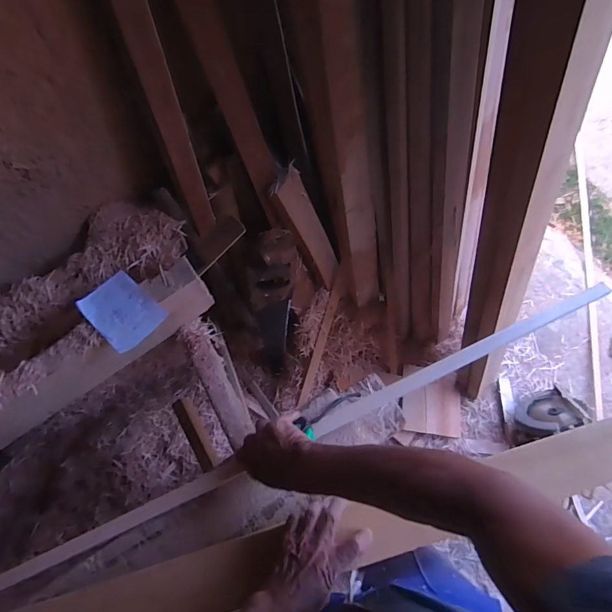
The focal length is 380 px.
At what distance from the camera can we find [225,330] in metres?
1.282

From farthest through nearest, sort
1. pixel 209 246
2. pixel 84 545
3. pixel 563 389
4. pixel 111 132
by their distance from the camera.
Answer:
pixel 563 389 → pixel 209 246 → pixel 111 132 → pixel 84 545

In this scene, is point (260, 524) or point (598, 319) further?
point (598, 319)

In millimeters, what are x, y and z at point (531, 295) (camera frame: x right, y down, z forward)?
(866, -41, 1471)

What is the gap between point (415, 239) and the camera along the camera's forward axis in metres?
0.916

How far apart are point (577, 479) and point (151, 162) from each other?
92.4 cm

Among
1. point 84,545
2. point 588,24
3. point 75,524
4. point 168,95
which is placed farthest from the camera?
point 75,524

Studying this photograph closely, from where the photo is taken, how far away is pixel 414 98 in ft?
2.083

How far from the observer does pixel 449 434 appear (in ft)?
4.151

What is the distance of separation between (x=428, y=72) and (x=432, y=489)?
0.584 m

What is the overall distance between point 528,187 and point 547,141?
8.0 cm

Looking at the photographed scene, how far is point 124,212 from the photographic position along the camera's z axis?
0.855 meters

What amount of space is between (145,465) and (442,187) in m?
1.089

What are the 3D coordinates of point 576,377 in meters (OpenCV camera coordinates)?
(0.936, 0.248, 1.329)

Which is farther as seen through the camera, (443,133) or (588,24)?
(443,133)

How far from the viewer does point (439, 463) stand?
0.366 m

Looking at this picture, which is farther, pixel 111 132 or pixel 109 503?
pixel 109 503

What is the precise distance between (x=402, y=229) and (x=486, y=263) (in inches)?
7.78

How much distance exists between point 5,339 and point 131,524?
1.535 ft

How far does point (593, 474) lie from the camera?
549 mm

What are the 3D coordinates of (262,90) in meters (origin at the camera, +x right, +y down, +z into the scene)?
(-0.095, -0.469, 0.832)

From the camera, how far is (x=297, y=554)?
1.596ft

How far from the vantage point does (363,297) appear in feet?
3.776
